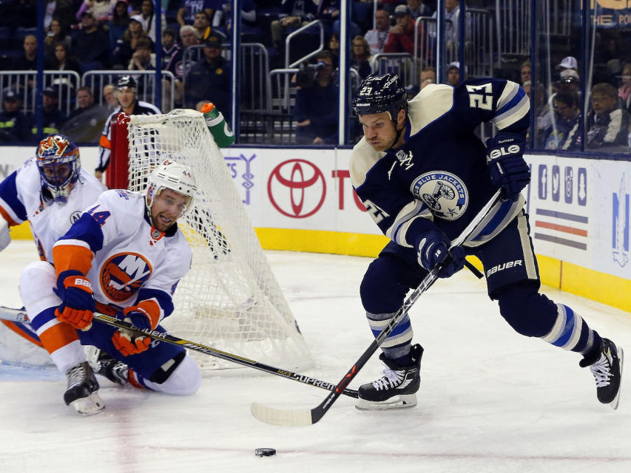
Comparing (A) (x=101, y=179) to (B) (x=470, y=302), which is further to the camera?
(A) (x=101, y=179)

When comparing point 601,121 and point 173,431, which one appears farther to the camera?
point 601,121

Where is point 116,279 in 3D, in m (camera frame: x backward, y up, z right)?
(-6.02, -0.13, -0.62)

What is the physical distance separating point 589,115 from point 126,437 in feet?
16.9

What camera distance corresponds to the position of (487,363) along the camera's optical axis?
23.0 feet

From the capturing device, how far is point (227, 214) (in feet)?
24.6

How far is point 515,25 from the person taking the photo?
37.1 ft

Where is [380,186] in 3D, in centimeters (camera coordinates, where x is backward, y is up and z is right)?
(-549, 14, 18)

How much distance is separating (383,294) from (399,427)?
1.39 ft

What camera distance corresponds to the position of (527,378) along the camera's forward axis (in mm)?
6519

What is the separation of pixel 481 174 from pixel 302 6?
9.03 meters

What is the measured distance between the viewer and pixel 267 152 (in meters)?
13.3

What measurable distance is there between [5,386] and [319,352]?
148cm

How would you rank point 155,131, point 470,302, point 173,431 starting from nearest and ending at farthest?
1. point 173,431
2. point 155,131
3. point 470,302

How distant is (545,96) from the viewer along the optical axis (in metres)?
10.8

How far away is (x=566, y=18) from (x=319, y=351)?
3.59 m

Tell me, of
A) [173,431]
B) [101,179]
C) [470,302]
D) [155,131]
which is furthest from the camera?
[101,179]

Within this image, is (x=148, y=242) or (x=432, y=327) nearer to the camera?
(x=148, y=242)

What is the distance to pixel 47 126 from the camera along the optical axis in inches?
586

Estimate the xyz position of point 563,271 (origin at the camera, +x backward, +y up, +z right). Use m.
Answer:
(-9.94, -0.18, 1.27)

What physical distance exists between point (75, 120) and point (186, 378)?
29.9 feet

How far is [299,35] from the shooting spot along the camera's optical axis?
46.9 feet

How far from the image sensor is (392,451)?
498 cm
